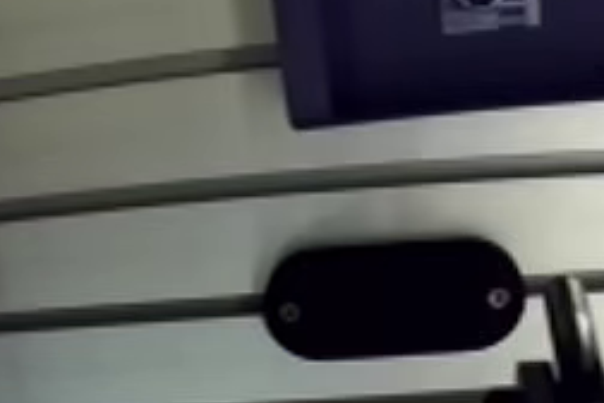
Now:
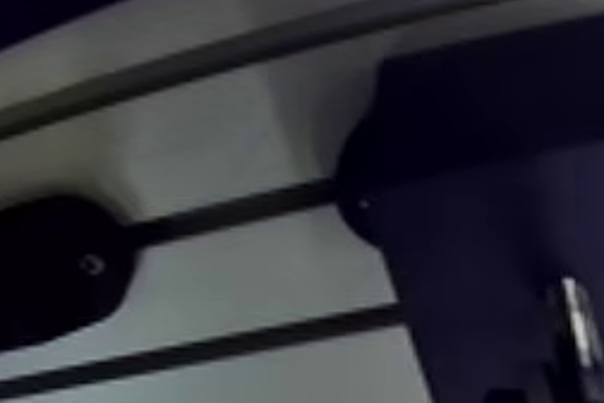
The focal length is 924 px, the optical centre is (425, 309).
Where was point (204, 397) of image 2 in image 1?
out of view
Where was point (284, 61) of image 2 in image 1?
out of view
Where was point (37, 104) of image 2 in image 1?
[481, 163]
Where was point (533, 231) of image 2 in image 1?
out of view
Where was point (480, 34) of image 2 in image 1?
out of view
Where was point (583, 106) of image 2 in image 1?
out of view
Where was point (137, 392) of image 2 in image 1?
out of view
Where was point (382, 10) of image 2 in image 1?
out of view
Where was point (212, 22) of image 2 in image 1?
out of view
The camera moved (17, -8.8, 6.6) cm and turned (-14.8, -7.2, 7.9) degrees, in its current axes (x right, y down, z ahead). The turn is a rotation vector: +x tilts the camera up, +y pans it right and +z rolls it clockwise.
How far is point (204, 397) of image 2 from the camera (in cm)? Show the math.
In image 1: out of view, so can't triangulate
Depth by eye: about 32.5 cm
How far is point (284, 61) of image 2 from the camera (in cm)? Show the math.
In image 1: out of view, so can't triangulate
Depth by eye: about 24.6 cm
